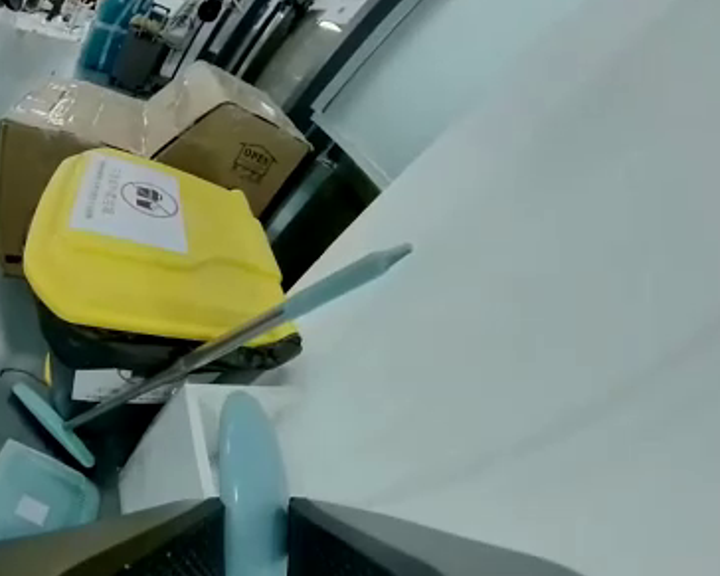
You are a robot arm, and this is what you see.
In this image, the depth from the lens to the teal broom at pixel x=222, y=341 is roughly 29.0 centimetres.
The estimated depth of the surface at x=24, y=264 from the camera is 19.4 centimetres.
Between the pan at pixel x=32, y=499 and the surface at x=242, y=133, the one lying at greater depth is the surface at x=242, y=133.
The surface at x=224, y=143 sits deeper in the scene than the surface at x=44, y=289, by 48.1 centimetres.
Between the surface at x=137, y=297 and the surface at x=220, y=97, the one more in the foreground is the surface at x=137, y=297.
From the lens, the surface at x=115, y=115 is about 63.1 centimetres away.
